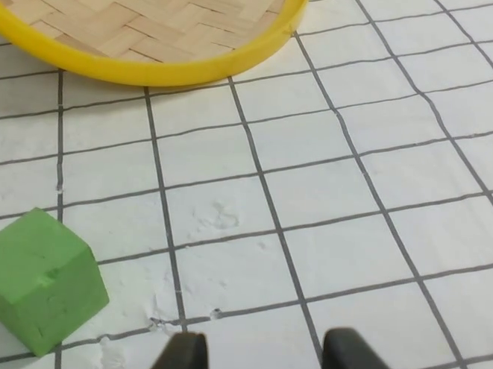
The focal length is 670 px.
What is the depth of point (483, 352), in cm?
24.6
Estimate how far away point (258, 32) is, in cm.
40.6
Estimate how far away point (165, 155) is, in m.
0.337
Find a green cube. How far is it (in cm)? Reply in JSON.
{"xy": [32, 280], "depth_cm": 23.9}
